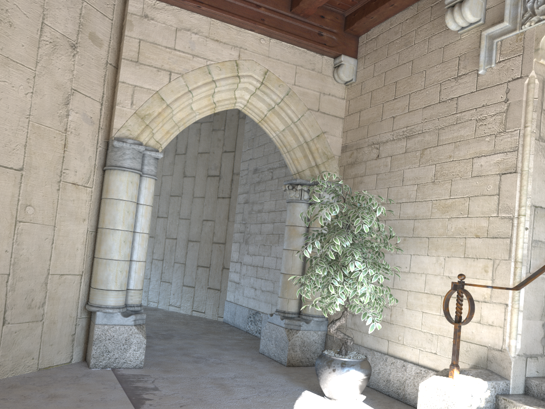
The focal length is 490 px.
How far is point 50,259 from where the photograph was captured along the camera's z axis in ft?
11.4

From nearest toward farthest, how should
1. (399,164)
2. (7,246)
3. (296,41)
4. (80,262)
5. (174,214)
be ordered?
1. (7,246)
2. (80,262)
3. (399,164)
4. (296,41)
5. (174,214)

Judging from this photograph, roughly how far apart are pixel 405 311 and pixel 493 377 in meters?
0.91

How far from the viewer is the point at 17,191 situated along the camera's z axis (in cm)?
322

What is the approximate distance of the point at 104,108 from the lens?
3.94m

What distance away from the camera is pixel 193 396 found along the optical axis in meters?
3.18

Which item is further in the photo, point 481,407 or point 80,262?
point 80,262

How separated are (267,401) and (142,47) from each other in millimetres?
2861

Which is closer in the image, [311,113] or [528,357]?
[528,357]

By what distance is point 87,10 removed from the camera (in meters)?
3.73

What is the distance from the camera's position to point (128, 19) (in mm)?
3943

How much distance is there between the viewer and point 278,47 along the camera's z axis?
14.9 ft

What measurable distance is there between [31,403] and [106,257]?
123 centimetres

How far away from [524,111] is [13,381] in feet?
12.0

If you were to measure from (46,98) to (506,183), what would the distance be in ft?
10.1

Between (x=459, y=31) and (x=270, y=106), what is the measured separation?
1.73 metres

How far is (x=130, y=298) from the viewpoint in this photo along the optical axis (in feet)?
12.9

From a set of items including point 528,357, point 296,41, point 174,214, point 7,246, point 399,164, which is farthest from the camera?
point 174,214

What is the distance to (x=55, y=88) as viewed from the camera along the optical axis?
3.48 m

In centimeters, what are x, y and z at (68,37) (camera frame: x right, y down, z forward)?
(-146, -119, 357)

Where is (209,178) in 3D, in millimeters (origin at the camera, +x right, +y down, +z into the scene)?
(-942, -392, 7383)

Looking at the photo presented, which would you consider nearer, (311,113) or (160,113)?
(160,113)

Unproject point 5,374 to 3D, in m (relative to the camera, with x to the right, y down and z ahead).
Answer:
(-1.75, 1.12, 3.17)
